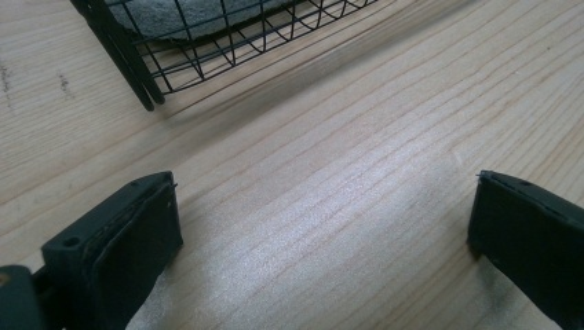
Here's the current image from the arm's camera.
The camera is separated from the spot at (x=127, y=50) by 3.4 inches.
In camera coordinates, the spot at (x=101, y=162) has a depth of 4.3 inches.
Measured from the camera, the farther of the spot at (x=411, y=58) and the spot at (x=75, y=175) is the spot at (x=411, y=58).
In camera coordinates, the spot at (x=200, y=289) has a depth of 3.6 inches.
Taking depth into account, the spot at (x=200, y=289) and the spot at (x=75, y=175) are 2.5 inches apart.
